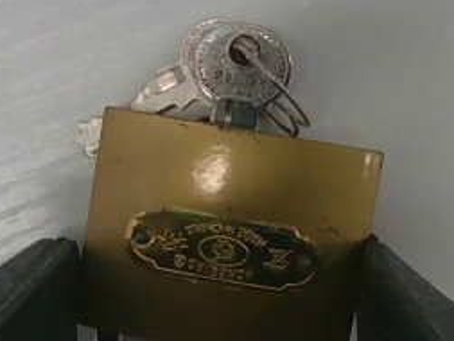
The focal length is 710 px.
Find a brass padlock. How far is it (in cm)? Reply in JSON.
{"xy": [225, 236], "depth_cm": 13.7}
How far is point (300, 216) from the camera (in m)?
0.138
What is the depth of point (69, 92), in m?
0.152
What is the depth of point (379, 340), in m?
0.125
